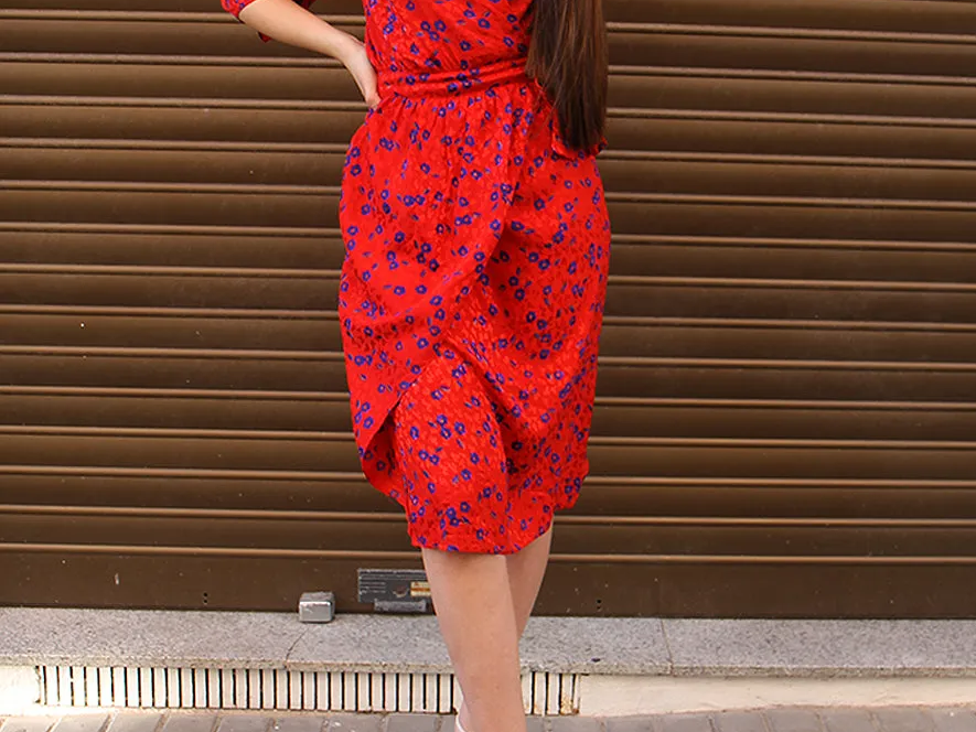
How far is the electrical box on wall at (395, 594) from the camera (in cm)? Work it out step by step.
Edges: (357, 591), (430, 592)
Actual span ~ 18.8 cm
Span in pixels = sqrt((430 - 357)**2 + (592 - 591)**2) = 73 px
Focal length ~ 1320 px
Depth = focal length * actual span / span in pixels = 1320 * 18.8 / 73 = 339.9 cm
